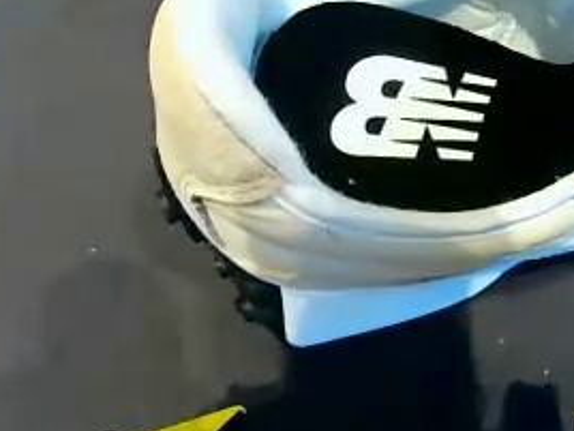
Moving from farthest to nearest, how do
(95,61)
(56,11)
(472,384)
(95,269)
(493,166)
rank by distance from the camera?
(56,11)
(95,61)
(95,269)
(472,384)
(493,166)

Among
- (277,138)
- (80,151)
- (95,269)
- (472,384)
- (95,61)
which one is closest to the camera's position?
(277,138)

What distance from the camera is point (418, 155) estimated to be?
0.112 metres

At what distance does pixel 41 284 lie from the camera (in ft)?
0.652

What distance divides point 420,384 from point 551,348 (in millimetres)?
53

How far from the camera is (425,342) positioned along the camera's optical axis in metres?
0.157

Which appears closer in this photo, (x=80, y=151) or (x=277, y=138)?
(x=277, y=138)

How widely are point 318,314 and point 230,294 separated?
4.1 cm

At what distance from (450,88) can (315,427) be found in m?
0.125

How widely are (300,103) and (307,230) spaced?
0.034m

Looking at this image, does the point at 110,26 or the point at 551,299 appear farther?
the point at 110,26

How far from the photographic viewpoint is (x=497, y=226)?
8.5 centimetres

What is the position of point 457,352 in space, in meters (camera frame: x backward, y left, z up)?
(-0.153, -0.061, -0.051)

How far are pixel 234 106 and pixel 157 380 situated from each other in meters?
0.139

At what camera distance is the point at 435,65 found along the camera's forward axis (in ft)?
0.385

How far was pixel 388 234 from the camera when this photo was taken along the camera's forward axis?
0.288 feet

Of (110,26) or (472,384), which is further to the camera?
(110,26)

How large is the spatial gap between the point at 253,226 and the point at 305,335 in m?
0.080

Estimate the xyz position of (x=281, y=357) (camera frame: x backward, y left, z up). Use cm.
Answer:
(-16.6, 0.4, -5.3)

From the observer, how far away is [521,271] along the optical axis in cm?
15.8

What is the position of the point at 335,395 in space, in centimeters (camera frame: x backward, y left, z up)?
(-15.7, -1.6, -6.6)

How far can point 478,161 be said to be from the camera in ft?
0.381

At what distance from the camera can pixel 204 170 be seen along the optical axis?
0.271ft
